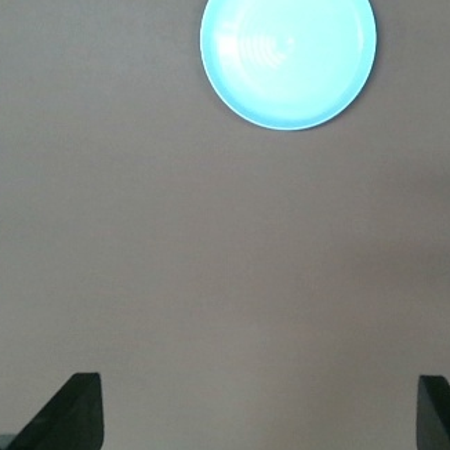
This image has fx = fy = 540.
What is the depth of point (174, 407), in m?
0.678
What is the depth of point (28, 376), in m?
0.682
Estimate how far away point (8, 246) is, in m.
0.649
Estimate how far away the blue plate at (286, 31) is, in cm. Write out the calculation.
Physical span ~ 18.5 cm
Opposite edges: (200, 38), (376, 38)
Span in pixels = 376 - 200 = 176 px
Depth = focal length * physical span / span in pixels = 540 * 18.5 / 176 = 56.8 cm
